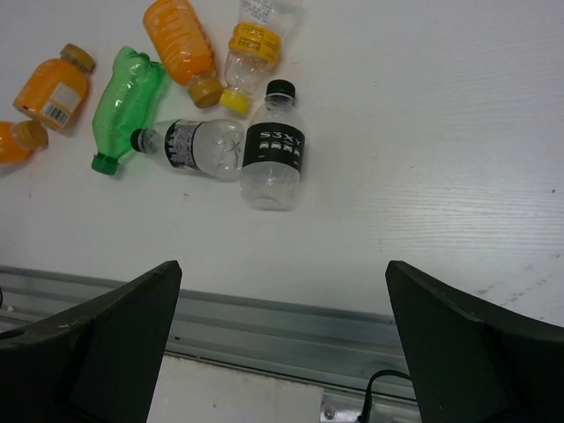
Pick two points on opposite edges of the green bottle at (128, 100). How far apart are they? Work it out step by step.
Actual span ≈ 15.8 cm
Edge pixels: (101, 171), (147, 55)
Span in the image = √((147 − 101)² + (171 − 55)²) = 125 px
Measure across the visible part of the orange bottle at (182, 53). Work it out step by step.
Actual span ≈ 5.9 cm
Edge pixels: (163, 63), (208, 41)
Span in the image = √((208 − 163)² + (63 − 41)²) = 50 px
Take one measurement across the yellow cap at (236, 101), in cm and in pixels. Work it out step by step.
Actual span ≈ 3.3 cm
Edge pixels: (222, 94), (248, 107)
Span in the image = √((248 − 222)² + (107 − 94)²) = 29 px
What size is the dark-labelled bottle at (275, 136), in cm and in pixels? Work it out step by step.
Actual span ≈ 13.9 cm
Edge pixels: (266, 209), (283, 80)
Span in the image = √((283 − 266)² + (209 − 80)²) = 130 px
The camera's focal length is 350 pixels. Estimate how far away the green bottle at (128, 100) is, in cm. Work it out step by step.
Distance = focal length × actual span / span in the image = 350 × 15.8 / 125 = 44.2 cm
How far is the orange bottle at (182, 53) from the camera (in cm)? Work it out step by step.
Distance = focal length × actual span / span in the image = 350 × 5.9 / 50 = 41.3 cm
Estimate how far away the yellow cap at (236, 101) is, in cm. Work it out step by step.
Distance = focal length × actual span / span in the image = 350 × 3.3 / 29 = 39.8 cm
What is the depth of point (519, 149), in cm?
30.9
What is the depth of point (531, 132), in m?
0.307
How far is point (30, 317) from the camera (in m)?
0.524
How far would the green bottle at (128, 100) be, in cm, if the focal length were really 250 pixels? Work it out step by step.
Distance = focal length × actual span / span in the image = 250 × 15.8 / 125 = 31.6 cm
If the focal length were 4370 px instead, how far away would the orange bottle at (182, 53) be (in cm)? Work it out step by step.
Distance = focal length × actual span / span in the image = 4370 × 5.9 / 50 = 515.7 cm
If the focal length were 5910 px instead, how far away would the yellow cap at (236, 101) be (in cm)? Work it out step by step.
Distance = focal length × actual span / span in the image = 5910 × 3.3 / 29 = 672.5 cm
